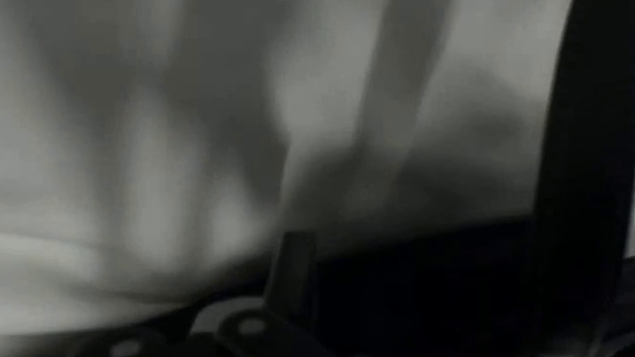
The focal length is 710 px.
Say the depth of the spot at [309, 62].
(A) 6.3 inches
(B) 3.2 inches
A
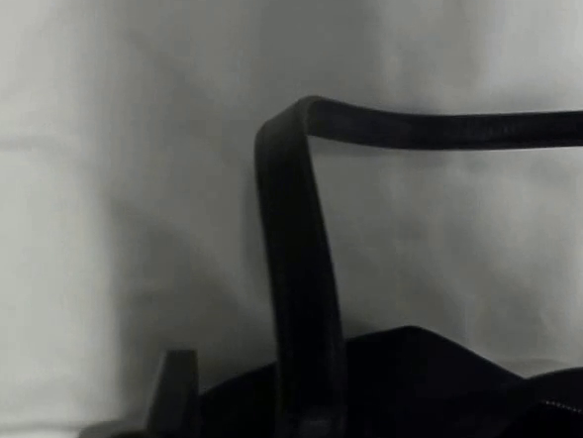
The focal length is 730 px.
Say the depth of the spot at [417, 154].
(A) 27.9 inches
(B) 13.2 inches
B
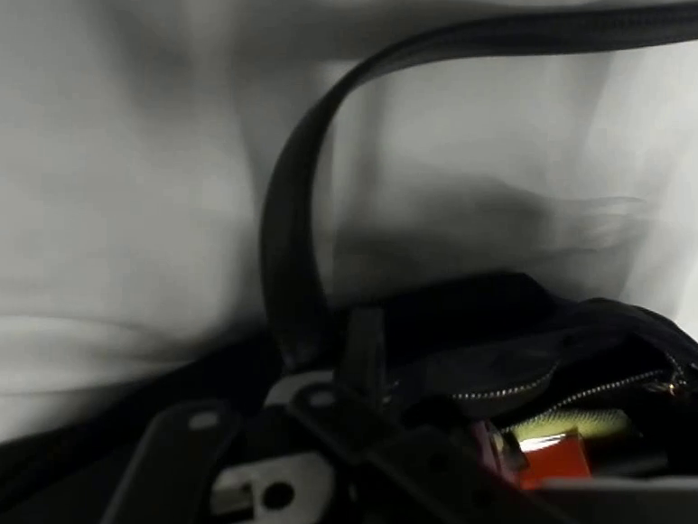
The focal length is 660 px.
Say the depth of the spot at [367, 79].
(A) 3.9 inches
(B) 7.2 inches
B
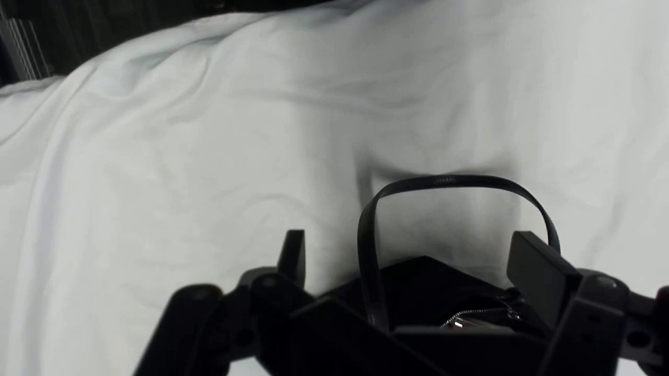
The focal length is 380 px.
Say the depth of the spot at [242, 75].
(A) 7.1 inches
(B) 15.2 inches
B
